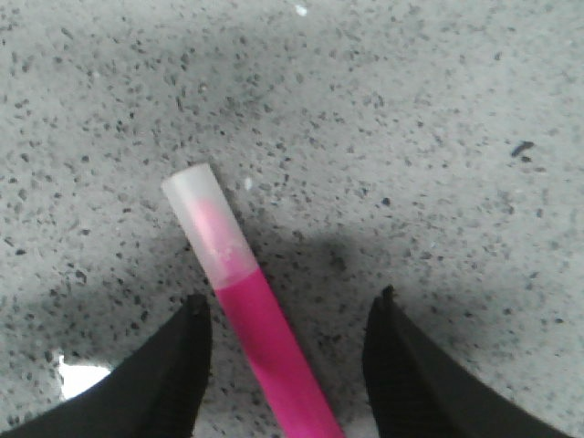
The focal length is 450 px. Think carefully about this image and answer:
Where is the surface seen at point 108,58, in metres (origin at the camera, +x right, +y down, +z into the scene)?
(-0.058, -0.044, 0.141)

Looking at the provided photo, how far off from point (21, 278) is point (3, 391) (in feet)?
0.109

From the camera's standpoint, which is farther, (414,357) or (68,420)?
(414,357)

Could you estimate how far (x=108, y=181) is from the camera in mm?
140

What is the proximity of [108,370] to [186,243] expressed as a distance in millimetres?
44

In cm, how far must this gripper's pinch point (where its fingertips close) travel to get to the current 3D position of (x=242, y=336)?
2.3

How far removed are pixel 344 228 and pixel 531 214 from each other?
6.7 centimetres

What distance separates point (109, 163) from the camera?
0.460 feet

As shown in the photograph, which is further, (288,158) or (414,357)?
(288,158)

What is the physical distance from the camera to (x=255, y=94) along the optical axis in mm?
147

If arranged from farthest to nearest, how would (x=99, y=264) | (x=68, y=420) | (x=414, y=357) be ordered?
1. (x=99, y=264)
2. (x=414, y=357)
3. (x=68, y=420)

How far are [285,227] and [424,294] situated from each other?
0.052 metres

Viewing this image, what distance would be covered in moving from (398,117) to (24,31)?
12.1 centimetres

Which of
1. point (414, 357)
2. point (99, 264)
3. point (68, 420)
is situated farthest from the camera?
point (99, 264)

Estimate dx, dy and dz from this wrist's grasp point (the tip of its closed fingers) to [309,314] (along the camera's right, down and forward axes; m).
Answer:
(0.006, 0.004, 0.031)

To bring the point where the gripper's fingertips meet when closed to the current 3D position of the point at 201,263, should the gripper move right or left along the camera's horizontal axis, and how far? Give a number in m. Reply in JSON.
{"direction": "left", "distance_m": 0.027}

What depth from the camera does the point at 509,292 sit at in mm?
156

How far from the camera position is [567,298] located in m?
0.159

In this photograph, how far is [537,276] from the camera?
0.158 meters

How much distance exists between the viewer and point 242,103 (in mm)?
147

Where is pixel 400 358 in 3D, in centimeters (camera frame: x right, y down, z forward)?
(2.1, 3.1, 8.9)

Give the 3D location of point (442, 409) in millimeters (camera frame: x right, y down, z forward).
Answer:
(23, 32, 69)

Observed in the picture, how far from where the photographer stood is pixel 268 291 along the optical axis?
0.135 meters

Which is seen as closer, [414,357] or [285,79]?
[414,357]

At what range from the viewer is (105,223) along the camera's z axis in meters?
0.139

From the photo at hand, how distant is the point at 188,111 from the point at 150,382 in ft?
0.302

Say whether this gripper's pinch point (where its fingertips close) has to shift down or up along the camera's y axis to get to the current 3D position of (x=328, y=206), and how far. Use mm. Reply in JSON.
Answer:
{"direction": "up", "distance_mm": 31}
